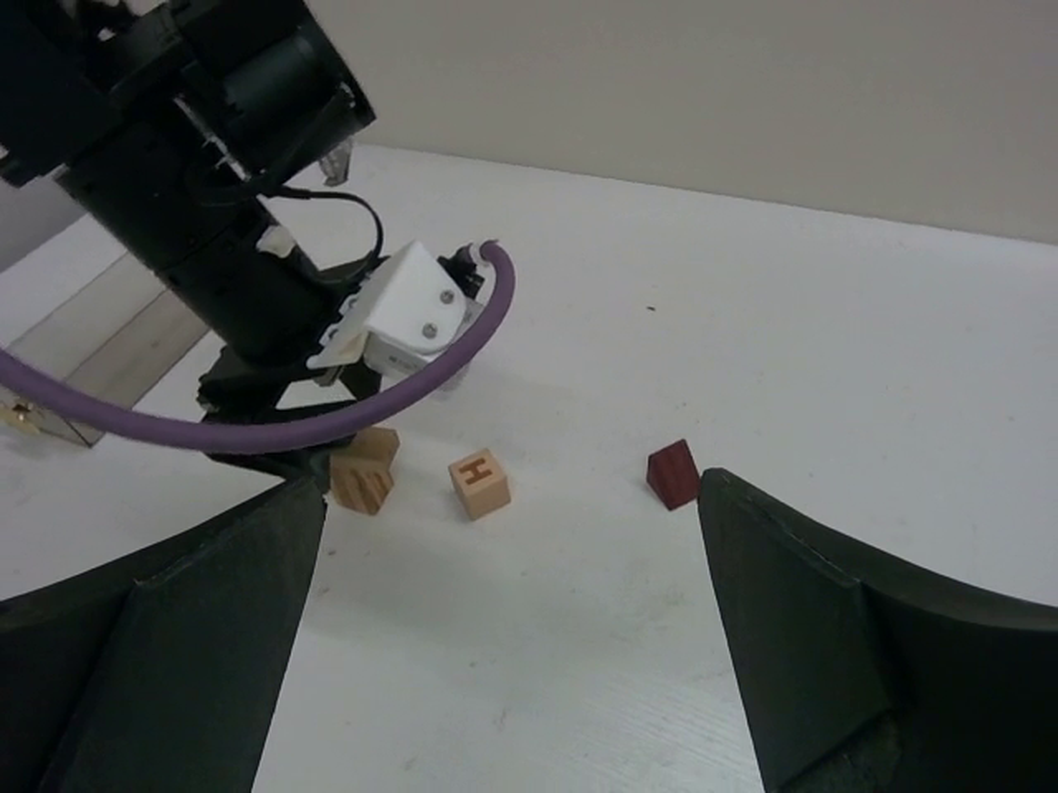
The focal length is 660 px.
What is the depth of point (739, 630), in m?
0.12
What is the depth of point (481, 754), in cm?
34.2
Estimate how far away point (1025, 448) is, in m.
0.44
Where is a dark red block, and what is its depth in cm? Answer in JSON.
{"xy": [670, 473], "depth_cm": 42.6}
